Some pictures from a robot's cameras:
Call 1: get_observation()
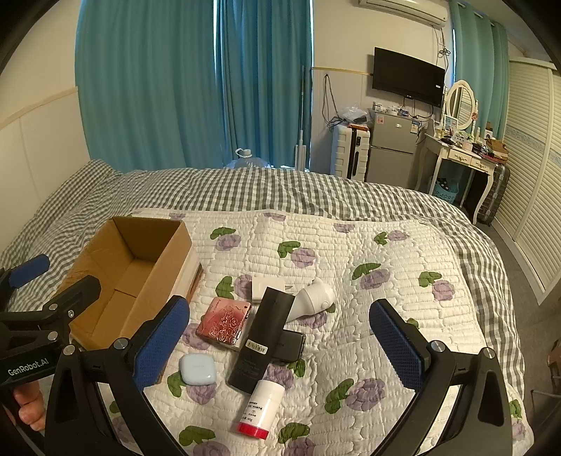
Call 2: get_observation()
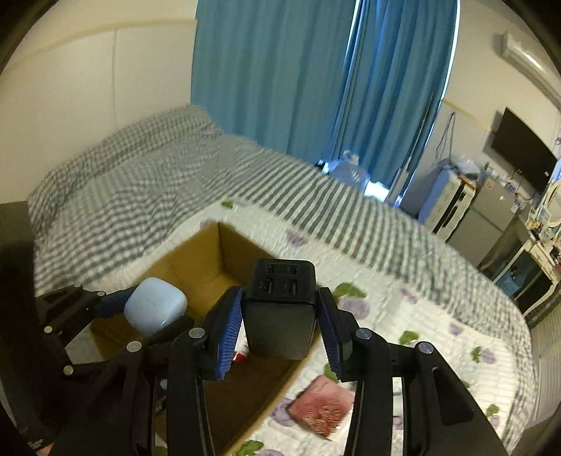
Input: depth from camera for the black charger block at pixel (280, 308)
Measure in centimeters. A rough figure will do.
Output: Looks like 10 cm.
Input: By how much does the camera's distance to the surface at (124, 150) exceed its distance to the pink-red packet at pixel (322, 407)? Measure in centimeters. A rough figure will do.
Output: Looks like 34 cm.
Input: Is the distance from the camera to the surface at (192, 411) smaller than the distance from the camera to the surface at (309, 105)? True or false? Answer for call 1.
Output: true
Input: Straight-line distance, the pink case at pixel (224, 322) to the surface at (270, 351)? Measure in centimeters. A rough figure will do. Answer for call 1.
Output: approx 8 cm
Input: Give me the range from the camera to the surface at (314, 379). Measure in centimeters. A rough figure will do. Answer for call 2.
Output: That's 24 cm.
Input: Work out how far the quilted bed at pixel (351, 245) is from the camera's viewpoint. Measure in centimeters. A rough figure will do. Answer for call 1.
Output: About 40 cm from the camera.
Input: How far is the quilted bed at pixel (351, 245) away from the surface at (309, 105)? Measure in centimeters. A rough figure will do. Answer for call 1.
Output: My estimate is 191 cm.
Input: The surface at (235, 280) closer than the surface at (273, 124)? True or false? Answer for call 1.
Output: true
